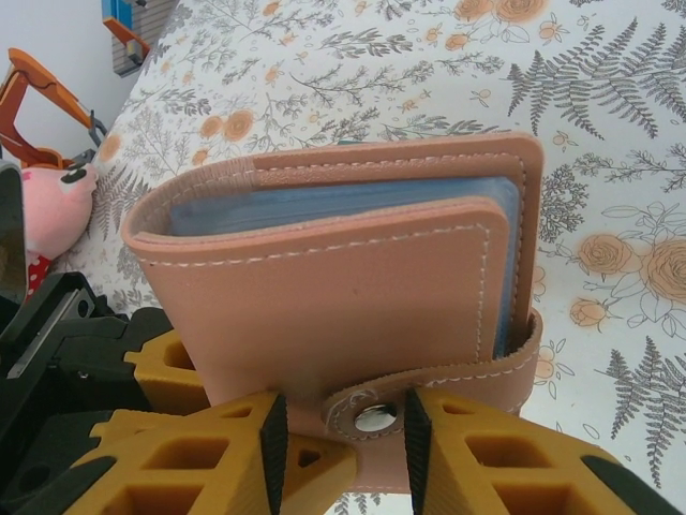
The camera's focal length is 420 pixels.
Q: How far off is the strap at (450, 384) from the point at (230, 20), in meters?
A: about 0.575 m
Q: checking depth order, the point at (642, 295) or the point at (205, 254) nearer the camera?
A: the point at (205, 254)
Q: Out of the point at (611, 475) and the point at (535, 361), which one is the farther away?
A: the point at (535, 361)
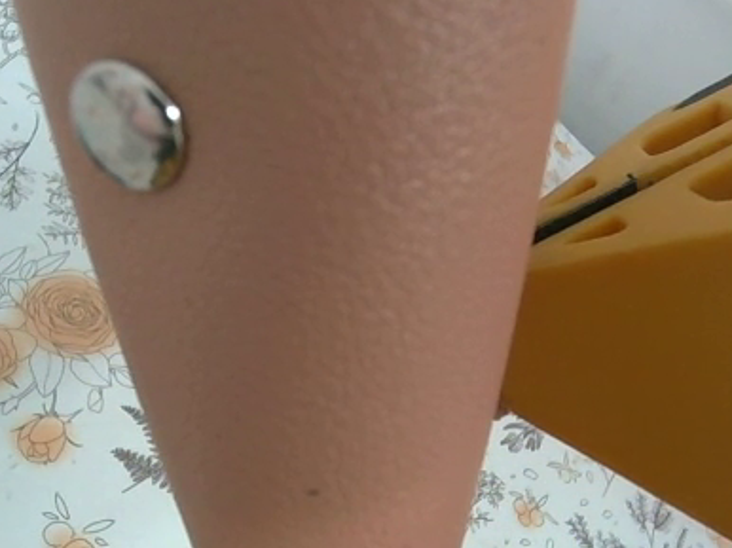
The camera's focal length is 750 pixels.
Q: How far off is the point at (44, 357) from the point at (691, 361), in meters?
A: about 0.259 m
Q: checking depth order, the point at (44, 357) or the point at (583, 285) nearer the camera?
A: the point at (583, 285)
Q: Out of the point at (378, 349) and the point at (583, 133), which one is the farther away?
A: the point at (583, 133)
